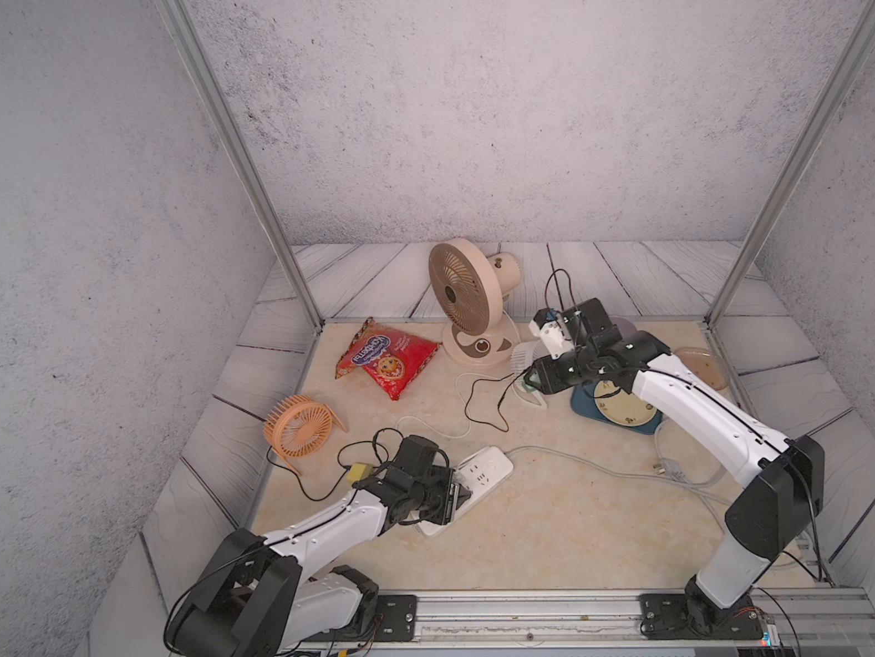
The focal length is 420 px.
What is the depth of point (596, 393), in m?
1.044
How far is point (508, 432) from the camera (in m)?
0.983
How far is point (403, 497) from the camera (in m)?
0.653
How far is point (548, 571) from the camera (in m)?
0.802
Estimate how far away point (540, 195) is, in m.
0.987
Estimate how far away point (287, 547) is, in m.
0.461
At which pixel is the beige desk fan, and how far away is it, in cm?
(471, 286), 92.6 cm
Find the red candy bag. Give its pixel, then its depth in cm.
(393, 358), 106.3 cm
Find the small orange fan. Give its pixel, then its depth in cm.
(297, 426), 89.5 cm
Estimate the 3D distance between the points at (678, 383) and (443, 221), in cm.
71.5
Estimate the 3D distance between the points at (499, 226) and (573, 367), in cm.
50.7
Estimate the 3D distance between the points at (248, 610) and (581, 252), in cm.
97.9
